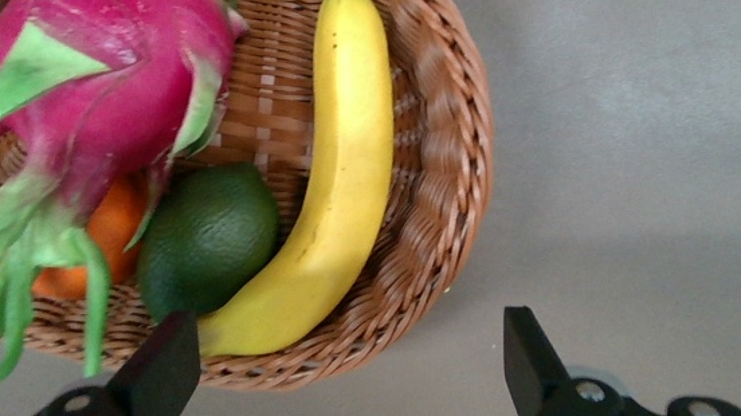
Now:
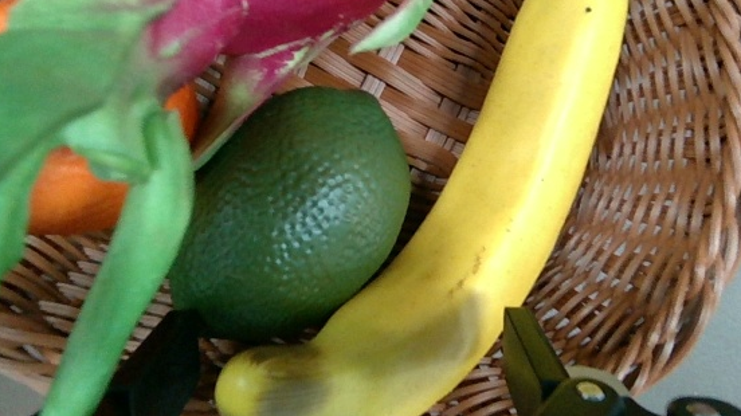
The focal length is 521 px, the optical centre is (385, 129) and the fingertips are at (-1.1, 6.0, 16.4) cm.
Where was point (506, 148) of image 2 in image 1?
[323, 153]
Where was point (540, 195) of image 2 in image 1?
[345, 178]
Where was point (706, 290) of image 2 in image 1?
[469, 200]
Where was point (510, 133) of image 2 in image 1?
[323, 143]
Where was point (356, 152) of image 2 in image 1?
[217, 209]
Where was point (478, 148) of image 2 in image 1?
[315, 158]
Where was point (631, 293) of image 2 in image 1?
[440, 212]
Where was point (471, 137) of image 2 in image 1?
[313, 151]
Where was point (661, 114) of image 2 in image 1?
[434, 85]
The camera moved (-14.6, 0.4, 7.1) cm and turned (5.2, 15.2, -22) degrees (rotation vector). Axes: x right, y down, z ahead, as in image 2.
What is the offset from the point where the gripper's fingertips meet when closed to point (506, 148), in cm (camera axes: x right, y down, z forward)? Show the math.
Same point in image 1: (323, 153)
Lens distortion: small
Without the rotation = (323, 153) rotated by (-5.2, -15.2, 22) degrees = (163, 148)
Shift in x = 163 - 506 = -343 px
Pixels from centre = 163 - 385 = -222 px
Depth = (focal length * move right - pixels from centre * move ahead) / shift = (521 * (-14.6) - (-222) * 7.1) / (-343) = (-7606.6 - (-1576.2)) / (-343) = -6030.4 / (-343) = 17.6 cm
Right of the camera = (x - centre x) * depth / focal length = (506 - 385) * 17.6 / 521 = 4.1 cm
Down from the camera = (y - centre y) * depth / focal length = (148 - 129) * 17.6 / 521 = 0.6 cm
Offset = (right, down, depth) - fingertips = (4.1, 0.6, 17.6) - (-1.1, 6.0, 16.4) = (5.2, -5.4, 1.2) cm
Between the fingers? no
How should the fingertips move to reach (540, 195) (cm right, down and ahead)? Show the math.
Same point in image 1: (345, 178)
Lens distortion: small
Without the rotation = (345, 178) rotated by (-5.2, -15.2, 22) degrees = (175, 182)
Shift in x = 175 - 540 = -365 px
Pixels from centre = 175 - 385 = -210 px
Depth = (focal length * move right - pixels from centre * move ahead) / shift = (521 * (-14.6) - (-210) * 7.1) / (-365) = (-7606.6 - (-1491)) / (-365) = -6115.6 / (-365) = 16.8 cm
Right of the camera = (x - centre x) * depth / focal length = (540 - 385) * 16.8 / 521 = 5.0 cm
Down from the camera = (y - centre y) * depth / focal length = (195 - 129) * 16.8 / 521 = 2.1 cm
Offset = (right, down, depth) - fingertips = (5.0, 2.1, 16.8) - (-1.1, 6.0, 16.4) = (6.1, -3.9, 0.4) cm
Between the fingers? no
